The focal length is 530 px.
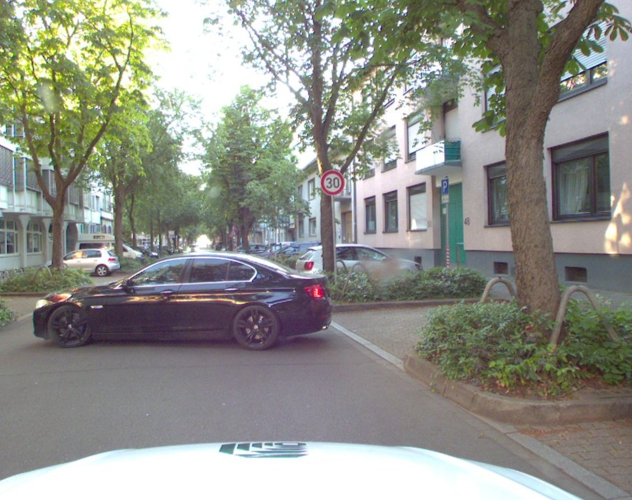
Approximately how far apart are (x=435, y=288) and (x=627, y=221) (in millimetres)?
4173

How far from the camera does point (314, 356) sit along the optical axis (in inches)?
292

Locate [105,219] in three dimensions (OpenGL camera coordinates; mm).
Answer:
(-23082, 3301, -55243)

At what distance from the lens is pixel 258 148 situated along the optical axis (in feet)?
136

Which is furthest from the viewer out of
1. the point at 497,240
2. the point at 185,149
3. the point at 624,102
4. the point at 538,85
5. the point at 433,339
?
the point at 185,149

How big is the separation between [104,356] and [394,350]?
13.2 feet

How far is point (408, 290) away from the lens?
42.7 ft

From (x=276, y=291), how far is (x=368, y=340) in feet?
5.77

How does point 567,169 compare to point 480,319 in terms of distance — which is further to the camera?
point 567,169

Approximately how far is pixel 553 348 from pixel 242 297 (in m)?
4.18

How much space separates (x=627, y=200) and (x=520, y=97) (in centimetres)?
810

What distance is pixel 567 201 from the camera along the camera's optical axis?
14788 millimetres

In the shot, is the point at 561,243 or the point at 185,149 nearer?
the point at 561,243

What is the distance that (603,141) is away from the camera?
12903 millimetres

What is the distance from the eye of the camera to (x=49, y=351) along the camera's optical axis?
746 centimetres

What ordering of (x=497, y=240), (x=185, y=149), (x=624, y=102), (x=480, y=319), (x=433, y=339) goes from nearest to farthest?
(x=480, y=319) → (x=433, y=339) → (x=624, y=102) → (x=497, y=240) → (x=185, y=149)

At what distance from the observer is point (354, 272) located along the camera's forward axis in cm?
1448

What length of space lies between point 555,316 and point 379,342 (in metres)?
3.32

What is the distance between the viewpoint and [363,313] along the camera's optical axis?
1150 centimetres

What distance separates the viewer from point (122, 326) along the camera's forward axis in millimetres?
7819

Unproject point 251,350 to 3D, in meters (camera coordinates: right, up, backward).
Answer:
(-0.97, -1.42, -7.62)

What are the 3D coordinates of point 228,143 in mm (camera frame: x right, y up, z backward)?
(-6282, 7316, -36466)
